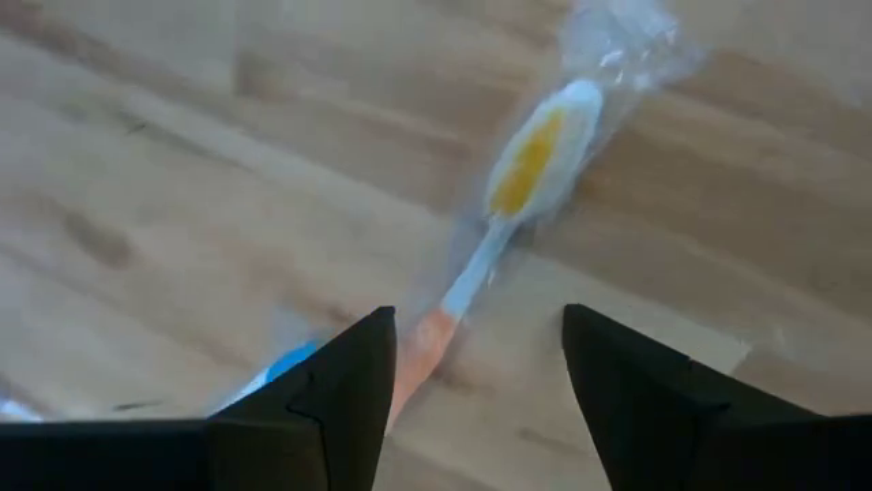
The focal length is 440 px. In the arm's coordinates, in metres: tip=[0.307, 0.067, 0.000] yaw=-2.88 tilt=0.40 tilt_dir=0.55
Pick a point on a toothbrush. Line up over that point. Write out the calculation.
Toothbrush: at (537, 169)
Going straight down, the gripper lands at: (498, 300)
Offset right in the picture ~ 0.007 m
Offset up in the picture ~ 0.037 m
Picture right, in the arm's axes = (cos(yaw), sin(yaw)) = (cos(-2.88), sin(-2.88)) = (-0.966, -0.259)
Picture up, in the arm's axes = (-sin(yaw), cos(yaw)) = (0.259, -0.966)
Move = offset right * picture right + offset up * picture up = 0.007 * (-0.966, -0.259) + 0.037 * (0.259, -0.966) = (0.003, -0.038) m
Target = tip + move = (0.307, 0.067) + (0.003, -0.038) = (0.310, 0.029) m
Distance to move = sqrt(0.003**2 + (-0.038)**2) = 0.038 m
Lined up before moving (within 0.02 m)? 0.038 >= 0.02, so no
